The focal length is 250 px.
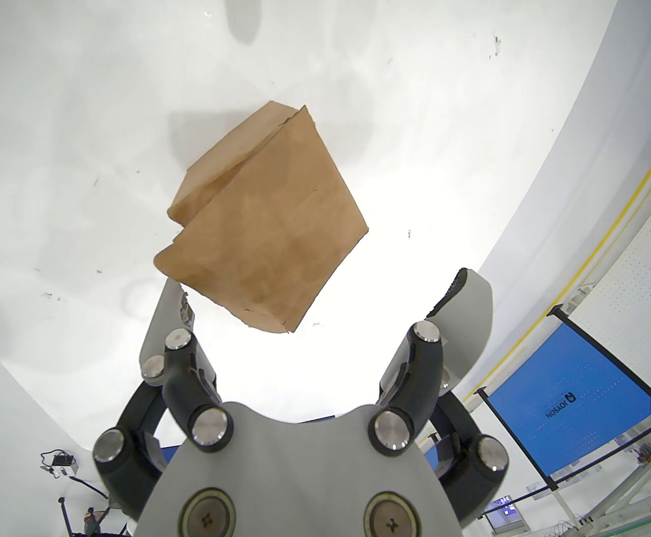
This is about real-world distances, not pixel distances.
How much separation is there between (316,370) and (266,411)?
132 mm

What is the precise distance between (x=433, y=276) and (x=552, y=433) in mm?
3575

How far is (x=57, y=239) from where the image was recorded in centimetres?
18.8

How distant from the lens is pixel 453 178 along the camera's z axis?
9.48 inches

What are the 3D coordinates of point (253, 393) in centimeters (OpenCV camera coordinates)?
(-8.5, 20.3, 39.1)

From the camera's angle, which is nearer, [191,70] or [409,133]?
[191,70]

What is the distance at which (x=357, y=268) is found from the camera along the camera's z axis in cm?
28.3

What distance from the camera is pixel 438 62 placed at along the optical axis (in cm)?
17.4

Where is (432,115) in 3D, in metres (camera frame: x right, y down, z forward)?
(0.107, -0.127, 0.198)

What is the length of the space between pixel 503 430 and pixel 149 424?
425.2 centimetres

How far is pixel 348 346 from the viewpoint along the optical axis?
378 mm

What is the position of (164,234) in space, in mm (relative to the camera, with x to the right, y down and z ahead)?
(-119, -26, 206)

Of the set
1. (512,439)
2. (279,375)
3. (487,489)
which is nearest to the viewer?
(487,489)

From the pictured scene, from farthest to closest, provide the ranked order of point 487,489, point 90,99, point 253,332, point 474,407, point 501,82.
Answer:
point 474,407 > point 253,332 > point 501,82 > point 90,99 > point 487,489

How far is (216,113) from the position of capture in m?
0.164

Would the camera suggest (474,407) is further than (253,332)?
Yes

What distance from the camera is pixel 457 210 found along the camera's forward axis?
267 mm

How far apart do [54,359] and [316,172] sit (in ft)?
1.113

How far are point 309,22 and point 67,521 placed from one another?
407.1 centimetres

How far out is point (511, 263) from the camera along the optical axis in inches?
62.39

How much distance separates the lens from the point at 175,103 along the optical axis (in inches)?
6.13

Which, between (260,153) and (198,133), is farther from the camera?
(198,133)

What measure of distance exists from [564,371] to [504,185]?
3315 millimetres
